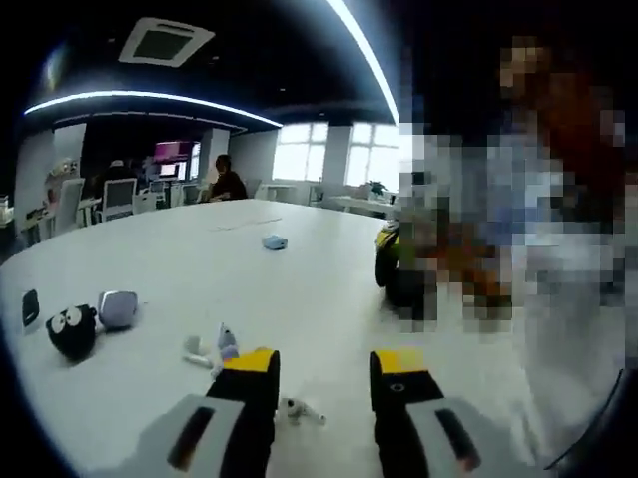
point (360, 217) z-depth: 98.0 cm.
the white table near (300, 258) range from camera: 39.4 cm.
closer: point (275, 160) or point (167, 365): Point (167, 365).
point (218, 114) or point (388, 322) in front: Point (388, 322).
